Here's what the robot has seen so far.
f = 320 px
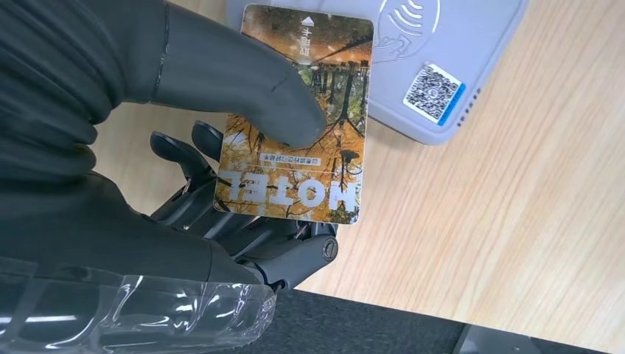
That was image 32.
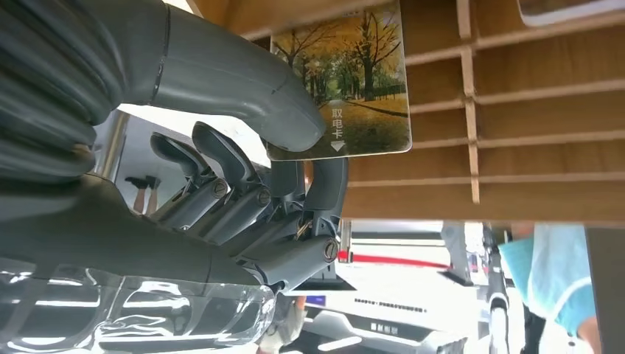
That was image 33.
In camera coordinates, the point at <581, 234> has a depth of 67.8 cm.
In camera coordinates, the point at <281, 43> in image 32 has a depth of 12.4 cm.
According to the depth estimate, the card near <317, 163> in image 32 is 12.3 cm from the camera.
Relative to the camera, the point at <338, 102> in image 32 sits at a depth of 12.2 cm.
